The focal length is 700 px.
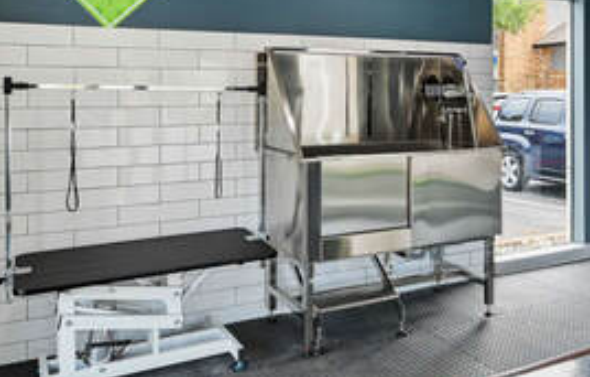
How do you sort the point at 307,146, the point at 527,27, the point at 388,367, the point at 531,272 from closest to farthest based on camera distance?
the point at 388,367 → the point at 307,146 → the point at 531,272 → the point at 527,27

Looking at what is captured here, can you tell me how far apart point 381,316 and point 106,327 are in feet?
5.35

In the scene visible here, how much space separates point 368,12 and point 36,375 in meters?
2.70

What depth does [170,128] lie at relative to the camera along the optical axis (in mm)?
3870

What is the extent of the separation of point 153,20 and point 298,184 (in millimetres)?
1173

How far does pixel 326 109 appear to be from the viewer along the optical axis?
4.20m

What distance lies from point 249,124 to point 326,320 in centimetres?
125

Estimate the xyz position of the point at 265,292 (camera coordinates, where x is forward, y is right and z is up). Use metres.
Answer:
(4.20, -0.15, -0.60)

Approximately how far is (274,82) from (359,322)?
147 cm

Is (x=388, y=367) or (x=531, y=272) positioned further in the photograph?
(x=531, y=272)

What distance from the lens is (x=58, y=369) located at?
3491 mm

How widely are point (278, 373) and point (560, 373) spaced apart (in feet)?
4.40

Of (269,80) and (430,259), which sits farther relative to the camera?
(430,259)

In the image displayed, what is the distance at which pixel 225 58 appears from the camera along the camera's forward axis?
395 centimetres

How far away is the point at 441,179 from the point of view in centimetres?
379

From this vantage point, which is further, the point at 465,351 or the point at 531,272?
the point at 531,272

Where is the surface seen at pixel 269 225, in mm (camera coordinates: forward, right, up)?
(4059, -125, -207)

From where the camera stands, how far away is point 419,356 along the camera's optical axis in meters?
3.57

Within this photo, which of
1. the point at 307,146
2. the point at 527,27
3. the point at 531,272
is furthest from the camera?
the point at 527,27

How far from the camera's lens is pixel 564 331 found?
12.4ft

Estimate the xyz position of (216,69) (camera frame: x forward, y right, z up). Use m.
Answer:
(3.93, -0.41, 0.66)

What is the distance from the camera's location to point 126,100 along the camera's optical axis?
3755 mm

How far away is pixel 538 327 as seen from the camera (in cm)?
387
